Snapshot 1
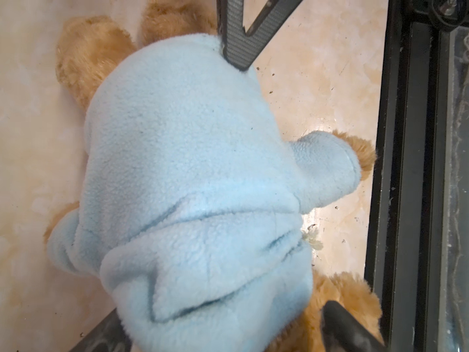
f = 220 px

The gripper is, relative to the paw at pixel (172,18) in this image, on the right.
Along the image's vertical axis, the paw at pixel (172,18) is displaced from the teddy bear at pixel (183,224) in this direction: up.
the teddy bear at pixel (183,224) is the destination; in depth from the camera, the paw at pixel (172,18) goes closer
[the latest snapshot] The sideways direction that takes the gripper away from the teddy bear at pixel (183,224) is right.
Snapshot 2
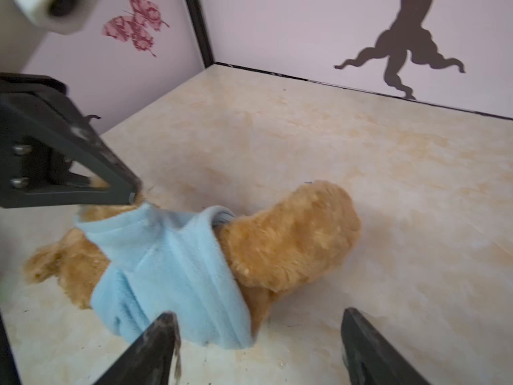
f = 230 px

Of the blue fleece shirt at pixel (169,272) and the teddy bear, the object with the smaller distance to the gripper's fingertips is the teddy bear.
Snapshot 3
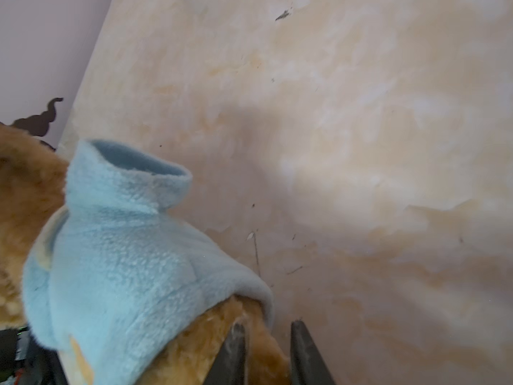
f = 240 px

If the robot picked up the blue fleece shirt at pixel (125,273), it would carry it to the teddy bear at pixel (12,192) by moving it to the left in the frame.
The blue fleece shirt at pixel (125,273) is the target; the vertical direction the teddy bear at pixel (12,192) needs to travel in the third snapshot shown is down.
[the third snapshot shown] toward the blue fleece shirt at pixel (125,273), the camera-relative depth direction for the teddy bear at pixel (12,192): closer
